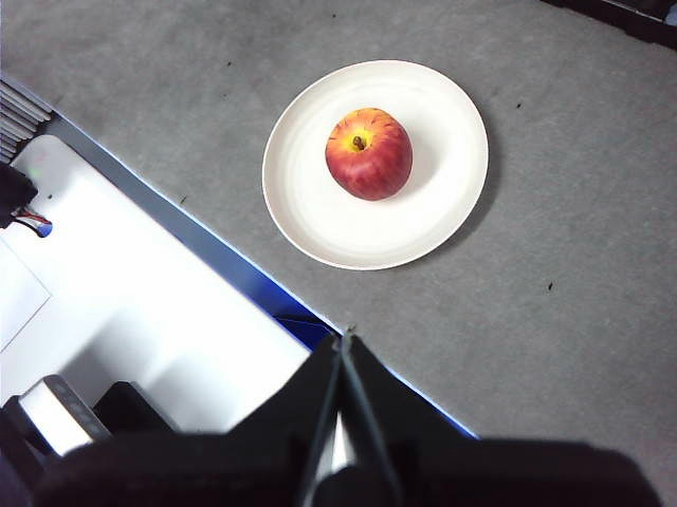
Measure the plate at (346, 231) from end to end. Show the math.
True size: about 19.8 cm
Endpoints: (262, 164), (487, 164)
Size in the image = 487 - 262 = 225 px
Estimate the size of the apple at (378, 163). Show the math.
True size: about 7.2 cm
Endpoints: (338, 123), (401, 186)
Size in the image = sqrt((401 - 338)^2 + (186 - 123)^2) = 89 px
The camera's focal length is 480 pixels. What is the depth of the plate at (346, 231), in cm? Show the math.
Distance from the camera = focal length * true size / size in the image = 480 * 19.8 / 225 = 42.2 cm
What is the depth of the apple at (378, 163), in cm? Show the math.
Distance from the camera = focal length * true size / size in the image = 480 * 7.2 / 89 = 38.8 cm
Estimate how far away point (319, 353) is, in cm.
11.4
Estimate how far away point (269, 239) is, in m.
0.442
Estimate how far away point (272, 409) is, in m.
0.087
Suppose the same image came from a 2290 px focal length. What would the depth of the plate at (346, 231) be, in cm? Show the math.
Distance from the camera = focal length * true size / size in the image = 2290 * 19.8 / 225 = 201.5 cm
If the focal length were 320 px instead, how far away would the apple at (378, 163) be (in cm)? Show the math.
Distance from the camera = focal length * true size / size in the image = 320 * 7.2 / 89 = 25.9 cm
